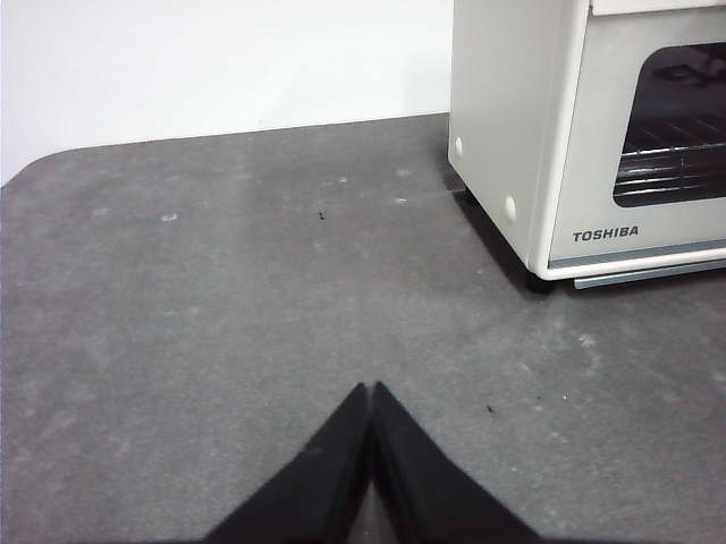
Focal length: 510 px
<question>So how far away from us is the point at (132,442) in this picture?</question>
<answer>0.266 metres.</answer>
<question>So how far away from us is the point at (83,309) in this picture?</question>
<answer>0.367 metres.</answer>
<question>So how far away from us is the oven @ (545,136) in this picture?</question>
<answer>0.282 metres.</answer>
<question>So how far away from us is the point at (499,397) in this picture?</question>
<answer>0.278 metres.</answer>
<question>So how far away from us is the point at (354,167) in this picture?</question>
<answer>0.574 metres.</answer>
<question>So how far away from us is the point at (203,22) in this picture?</question>
<answer>0.621 metres.</answer>
